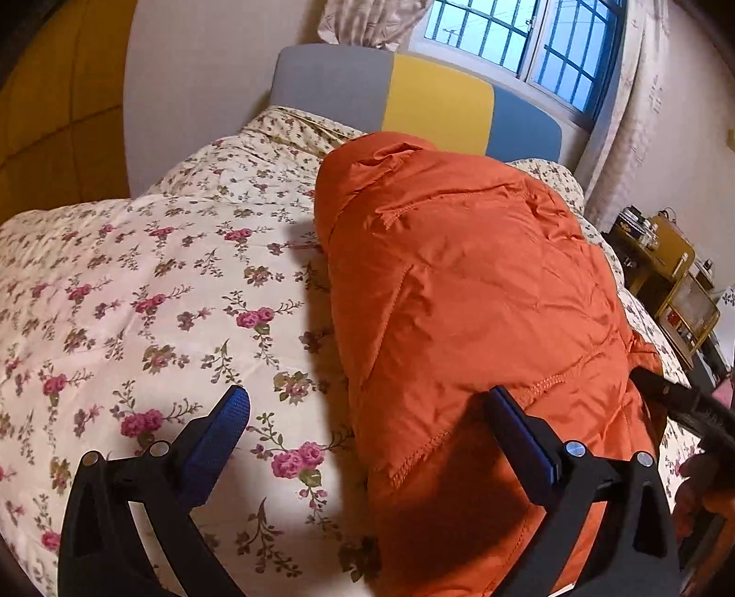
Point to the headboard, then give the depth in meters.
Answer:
(439, 104), 0.790 meters

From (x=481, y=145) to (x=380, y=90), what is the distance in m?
0.398

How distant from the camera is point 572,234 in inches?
7.51

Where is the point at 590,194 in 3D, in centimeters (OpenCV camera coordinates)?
(112.4, -54.1, 106.3)

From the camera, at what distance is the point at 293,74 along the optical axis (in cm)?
70.8

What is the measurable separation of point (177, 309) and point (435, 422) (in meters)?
0.208

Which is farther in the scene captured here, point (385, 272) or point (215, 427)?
point (385, 272)

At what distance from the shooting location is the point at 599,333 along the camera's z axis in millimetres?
138

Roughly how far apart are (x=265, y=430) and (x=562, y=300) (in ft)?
0.632

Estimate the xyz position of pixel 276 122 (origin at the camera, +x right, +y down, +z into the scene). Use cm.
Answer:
(-28.5, -55.5, 75.1)

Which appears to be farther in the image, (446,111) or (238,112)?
(238,112)

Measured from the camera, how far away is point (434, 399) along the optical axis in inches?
4.65

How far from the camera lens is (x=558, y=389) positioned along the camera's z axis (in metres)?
0.114

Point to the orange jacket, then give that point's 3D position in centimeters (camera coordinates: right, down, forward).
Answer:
(462, 286), at (5.0, -0.7, 14.7)

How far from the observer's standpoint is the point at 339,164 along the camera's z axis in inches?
9.32

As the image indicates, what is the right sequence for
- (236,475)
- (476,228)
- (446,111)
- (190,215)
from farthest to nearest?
(446,111) → (190,215) → (476,228) → (236,475)

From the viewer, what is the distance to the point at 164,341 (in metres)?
0.173

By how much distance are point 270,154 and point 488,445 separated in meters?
0.809

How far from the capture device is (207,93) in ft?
3.011
